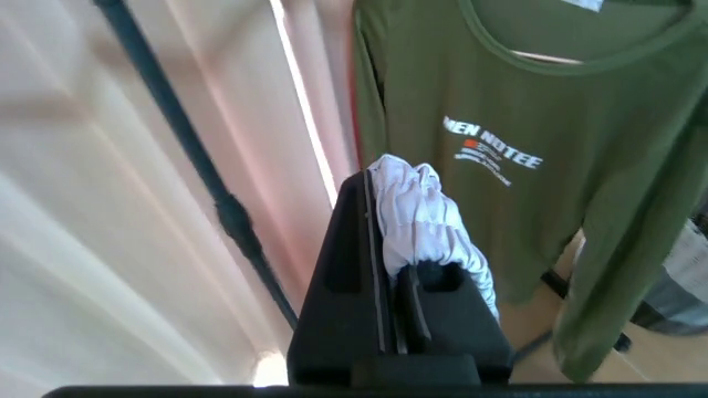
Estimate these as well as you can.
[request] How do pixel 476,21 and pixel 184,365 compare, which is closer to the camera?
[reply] Pixel 476,21
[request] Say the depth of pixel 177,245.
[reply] 0.591 metres
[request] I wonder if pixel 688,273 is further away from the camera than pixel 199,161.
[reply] Yes
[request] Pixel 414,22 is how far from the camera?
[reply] 0.366 metres
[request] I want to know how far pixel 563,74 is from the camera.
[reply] 0.321 metres
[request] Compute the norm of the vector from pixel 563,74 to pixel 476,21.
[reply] 0.092 metres
